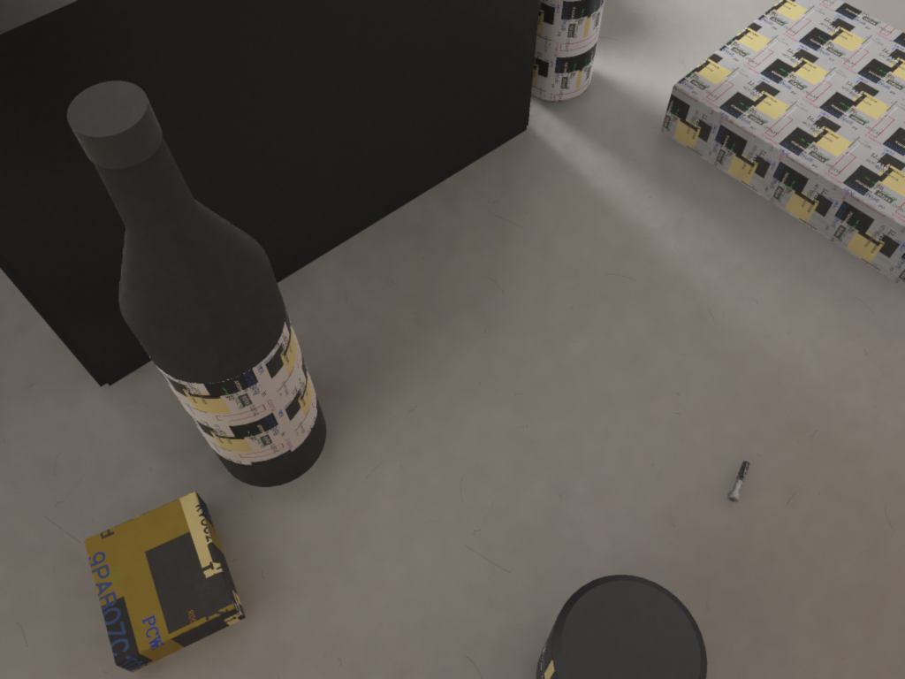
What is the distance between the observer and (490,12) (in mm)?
572

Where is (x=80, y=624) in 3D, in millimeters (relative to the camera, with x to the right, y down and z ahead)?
(-231, 177, 495)

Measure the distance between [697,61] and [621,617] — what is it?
0.56 metres

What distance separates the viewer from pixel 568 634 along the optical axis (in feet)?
1.26

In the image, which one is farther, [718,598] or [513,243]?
[513,243]

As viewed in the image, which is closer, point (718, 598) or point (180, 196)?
point (180, 196)

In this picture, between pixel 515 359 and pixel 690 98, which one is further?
pixel 690 98

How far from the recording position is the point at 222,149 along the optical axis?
49.7 centimetres

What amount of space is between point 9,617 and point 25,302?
243 mm

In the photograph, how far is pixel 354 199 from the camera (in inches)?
24.32

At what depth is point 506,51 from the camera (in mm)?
614

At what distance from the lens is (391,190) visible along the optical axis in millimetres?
640

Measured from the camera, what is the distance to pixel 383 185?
2.063 feet

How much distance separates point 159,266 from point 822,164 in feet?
1.64

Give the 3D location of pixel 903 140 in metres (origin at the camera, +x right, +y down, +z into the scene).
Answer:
(0.353, -0.156, 0.624)

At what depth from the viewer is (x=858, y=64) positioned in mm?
670
